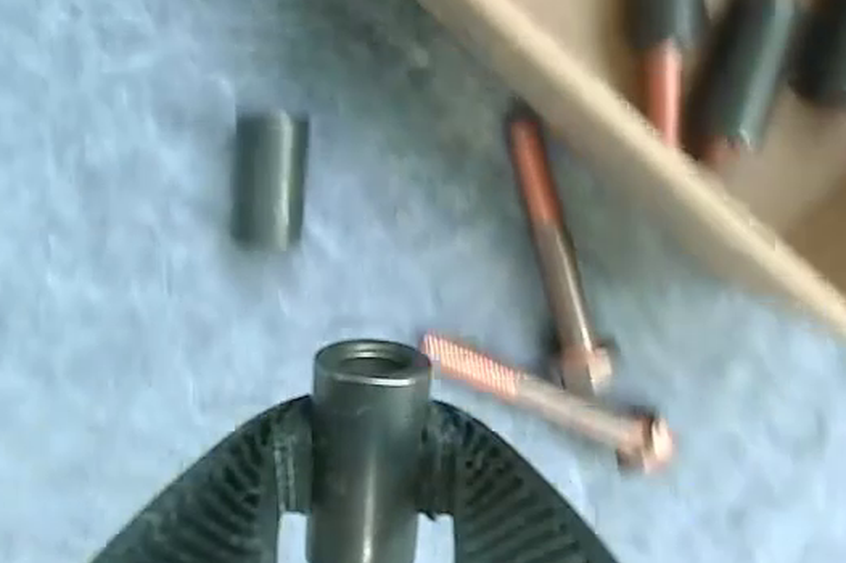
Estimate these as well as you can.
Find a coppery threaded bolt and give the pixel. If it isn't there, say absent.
[558, 269]

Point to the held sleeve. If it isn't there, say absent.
[365, 520]

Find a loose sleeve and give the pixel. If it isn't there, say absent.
[269, 179]

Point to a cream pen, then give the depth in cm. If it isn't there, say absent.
absent

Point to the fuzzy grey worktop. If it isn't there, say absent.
[37, 295]

